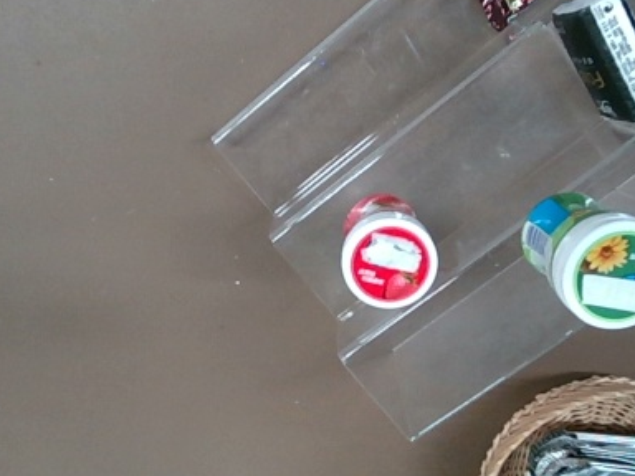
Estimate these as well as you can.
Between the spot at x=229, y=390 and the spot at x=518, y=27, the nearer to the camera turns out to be the spot at x=518, y=27.
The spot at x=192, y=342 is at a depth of 56.4 cm.
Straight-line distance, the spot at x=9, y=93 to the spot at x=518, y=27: 40.0 cm.
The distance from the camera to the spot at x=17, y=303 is 56.1 cm.
